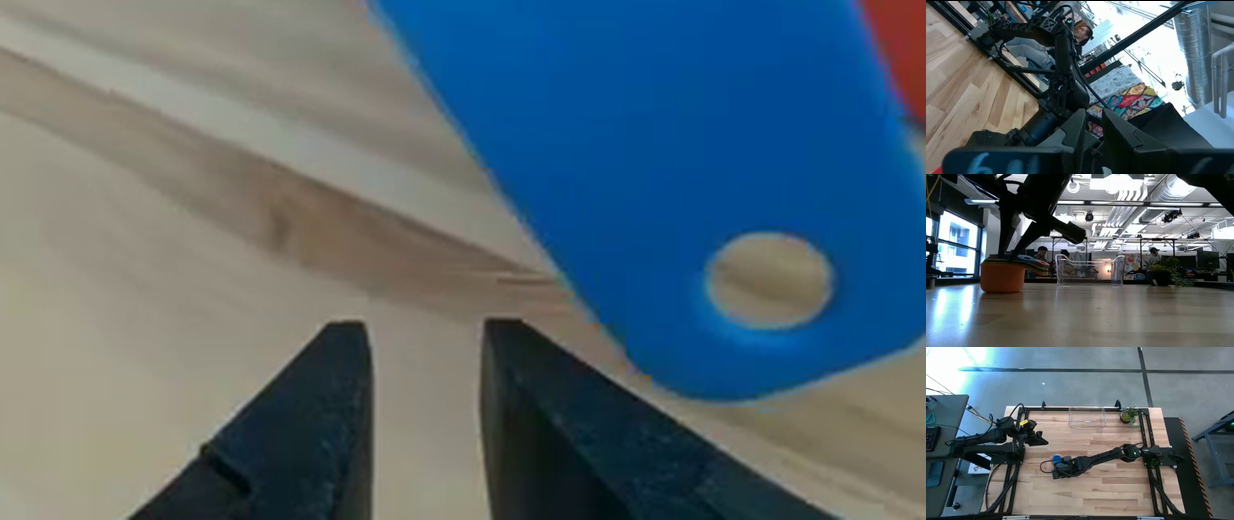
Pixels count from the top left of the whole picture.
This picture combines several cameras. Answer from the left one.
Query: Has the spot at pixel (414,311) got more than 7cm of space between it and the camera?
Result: Yep.
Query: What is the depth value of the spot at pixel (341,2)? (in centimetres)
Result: Around 16.5cm.
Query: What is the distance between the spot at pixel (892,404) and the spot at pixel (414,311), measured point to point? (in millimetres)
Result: Around 71mm.
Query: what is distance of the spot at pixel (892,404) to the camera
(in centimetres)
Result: Around 15.5cm.
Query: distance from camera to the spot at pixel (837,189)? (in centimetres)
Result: Around 8.4cm.
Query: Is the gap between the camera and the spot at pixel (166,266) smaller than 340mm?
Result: Yep.
